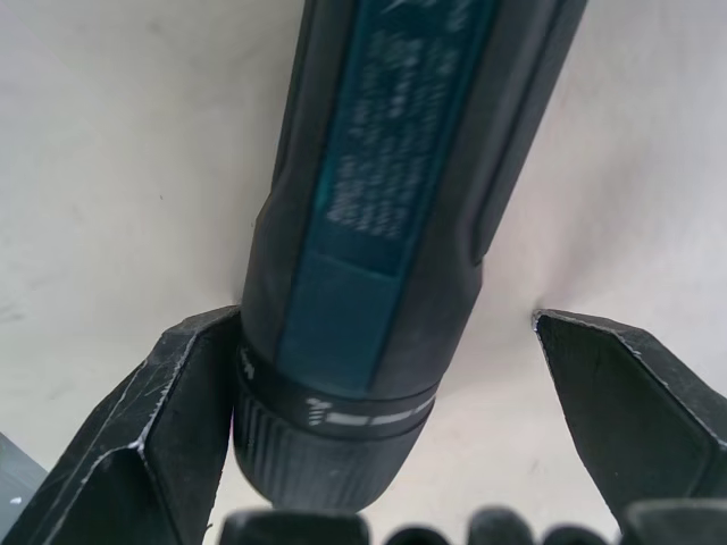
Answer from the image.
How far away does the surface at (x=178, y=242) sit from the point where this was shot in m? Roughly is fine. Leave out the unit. 0.09
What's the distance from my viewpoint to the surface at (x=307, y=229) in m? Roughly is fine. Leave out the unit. 0.06
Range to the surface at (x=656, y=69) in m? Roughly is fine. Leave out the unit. 0.07
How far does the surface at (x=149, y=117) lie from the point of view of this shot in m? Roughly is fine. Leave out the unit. 0.08
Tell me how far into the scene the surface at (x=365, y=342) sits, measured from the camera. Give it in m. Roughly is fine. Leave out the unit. 0.06
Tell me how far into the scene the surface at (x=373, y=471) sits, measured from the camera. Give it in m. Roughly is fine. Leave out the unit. 0.08
